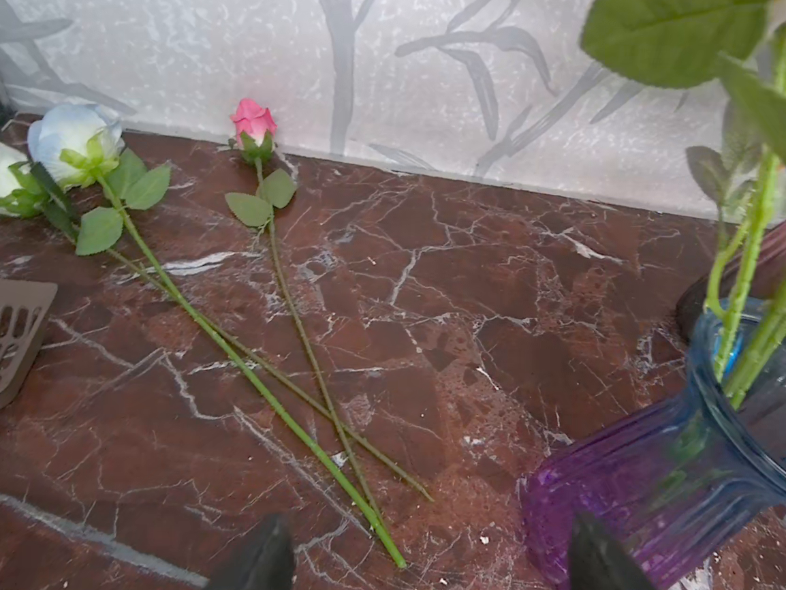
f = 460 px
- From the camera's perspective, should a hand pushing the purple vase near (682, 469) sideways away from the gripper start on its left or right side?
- Left
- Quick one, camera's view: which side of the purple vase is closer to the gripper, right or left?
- Left
